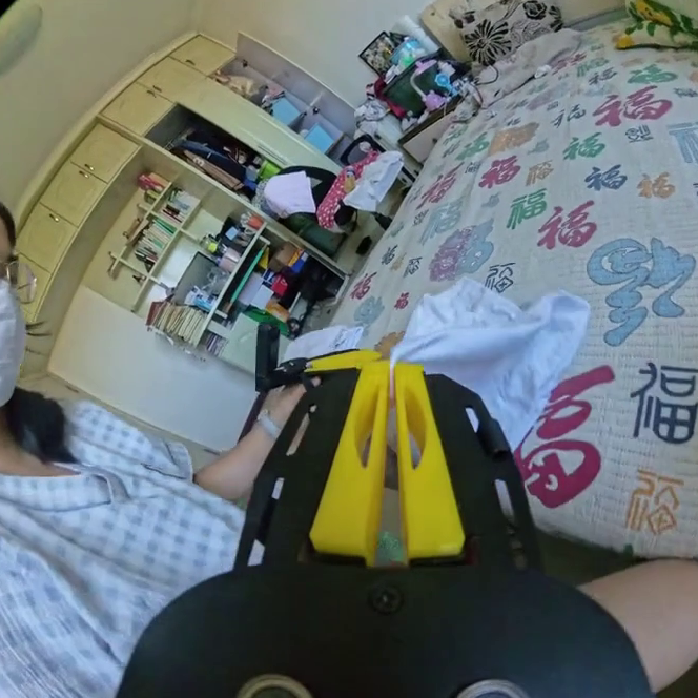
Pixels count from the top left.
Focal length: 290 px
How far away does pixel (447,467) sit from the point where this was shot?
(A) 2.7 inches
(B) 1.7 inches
(A)
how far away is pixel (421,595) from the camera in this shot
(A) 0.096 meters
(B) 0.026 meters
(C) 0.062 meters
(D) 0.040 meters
(D)
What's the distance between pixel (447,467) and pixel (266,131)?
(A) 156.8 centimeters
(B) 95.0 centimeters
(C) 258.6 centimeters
(C)
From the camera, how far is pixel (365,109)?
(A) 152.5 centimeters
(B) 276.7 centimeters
(A)
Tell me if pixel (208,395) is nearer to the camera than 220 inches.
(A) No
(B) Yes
(B)
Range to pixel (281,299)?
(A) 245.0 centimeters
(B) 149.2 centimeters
(A)
